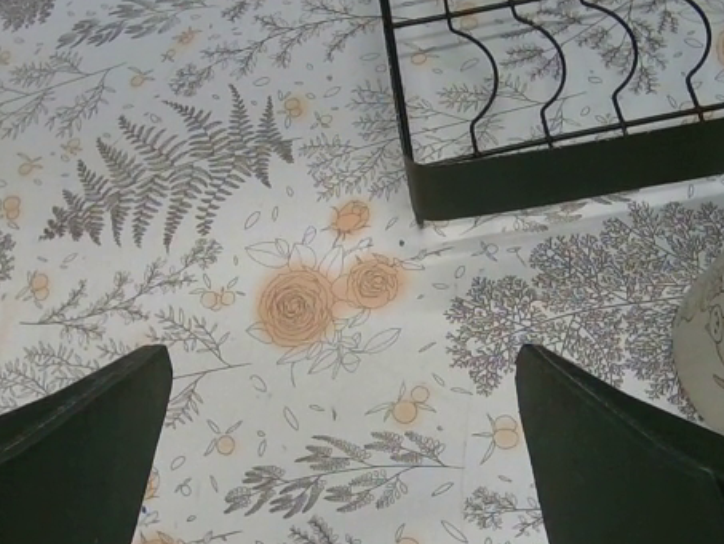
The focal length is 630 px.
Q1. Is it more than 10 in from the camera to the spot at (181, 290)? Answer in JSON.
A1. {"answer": true}

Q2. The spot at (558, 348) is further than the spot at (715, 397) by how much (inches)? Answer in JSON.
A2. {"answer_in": 1.8}

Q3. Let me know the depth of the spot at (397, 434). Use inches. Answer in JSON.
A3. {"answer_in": 11.6}

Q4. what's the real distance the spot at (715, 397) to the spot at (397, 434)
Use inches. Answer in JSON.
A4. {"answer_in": 5.3}

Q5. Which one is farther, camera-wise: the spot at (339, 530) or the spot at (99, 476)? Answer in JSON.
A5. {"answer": "spot at (339, 530)"}

